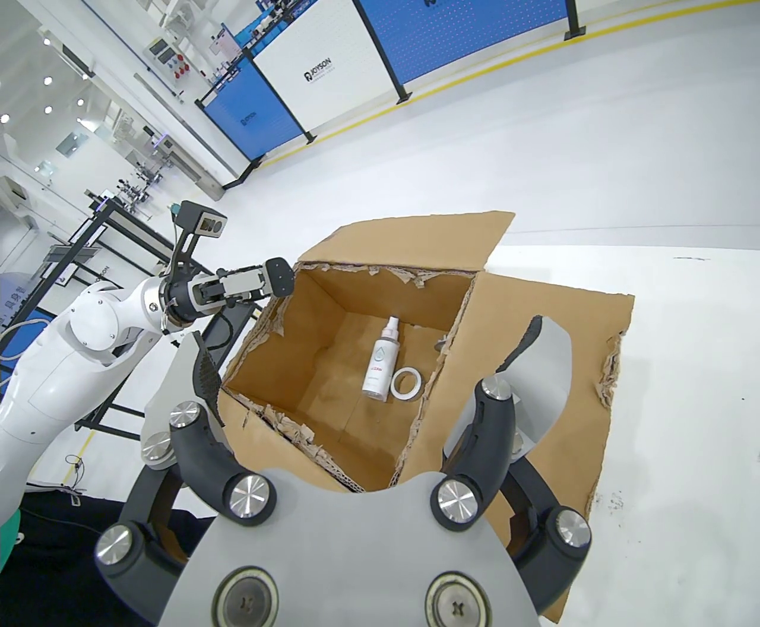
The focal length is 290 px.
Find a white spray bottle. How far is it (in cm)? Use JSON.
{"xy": [381, 366], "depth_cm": 42.8}
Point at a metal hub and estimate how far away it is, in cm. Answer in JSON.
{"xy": [458, 502], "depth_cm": 5.6}
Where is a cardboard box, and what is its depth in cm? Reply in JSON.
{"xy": [299, 369], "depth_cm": 49.6}
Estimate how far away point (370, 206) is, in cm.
202.9
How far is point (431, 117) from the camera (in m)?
2.24
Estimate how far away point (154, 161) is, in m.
4.01
